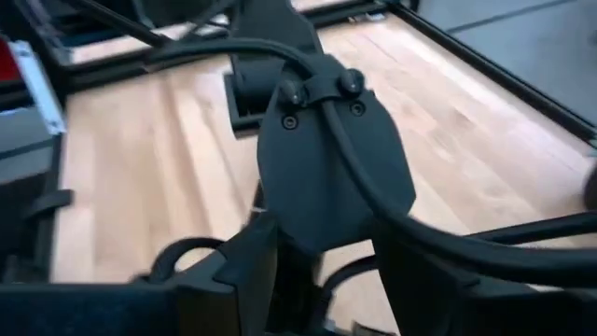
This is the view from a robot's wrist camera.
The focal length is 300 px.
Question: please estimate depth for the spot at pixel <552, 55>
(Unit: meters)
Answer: 2.117 m or so.

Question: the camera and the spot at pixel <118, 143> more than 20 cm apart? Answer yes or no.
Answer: yes

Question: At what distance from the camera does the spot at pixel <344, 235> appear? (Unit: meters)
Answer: I'd say 0.108 m.

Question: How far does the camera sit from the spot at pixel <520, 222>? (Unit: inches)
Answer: Looks like 14.4 in.

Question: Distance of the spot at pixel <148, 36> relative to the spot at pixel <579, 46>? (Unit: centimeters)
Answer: Close to 291.4 cm.

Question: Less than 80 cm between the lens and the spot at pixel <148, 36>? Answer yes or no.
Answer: yes

